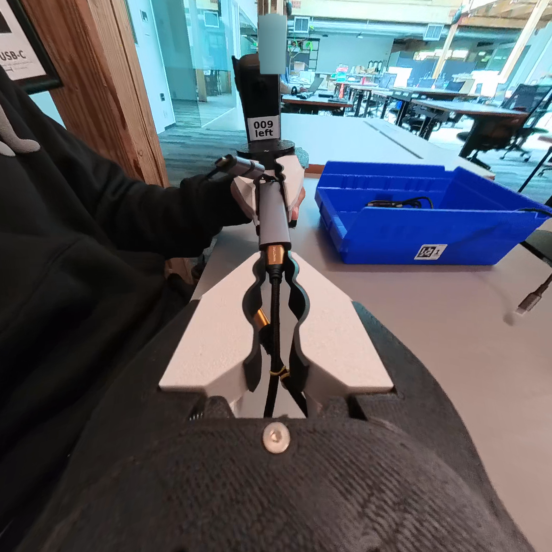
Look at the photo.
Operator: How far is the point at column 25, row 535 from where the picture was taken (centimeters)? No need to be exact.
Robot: Roughly 18 centimeters.
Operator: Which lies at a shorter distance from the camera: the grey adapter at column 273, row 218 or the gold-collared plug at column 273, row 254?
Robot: The gold-collared plug is nearer.
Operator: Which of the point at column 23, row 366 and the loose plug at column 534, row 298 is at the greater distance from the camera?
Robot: Looks like the loose plug at column 534, row 298.
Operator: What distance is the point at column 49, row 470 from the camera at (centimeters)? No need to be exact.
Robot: Somewhere near 19 centimeters.
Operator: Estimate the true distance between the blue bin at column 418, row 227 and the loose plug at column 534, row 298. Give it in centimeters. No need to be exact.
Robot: Straight line: 16 centimeters.
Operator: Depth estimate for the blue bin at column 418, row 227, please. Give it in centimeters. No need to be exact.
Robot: Estimated at 32 centimeters.
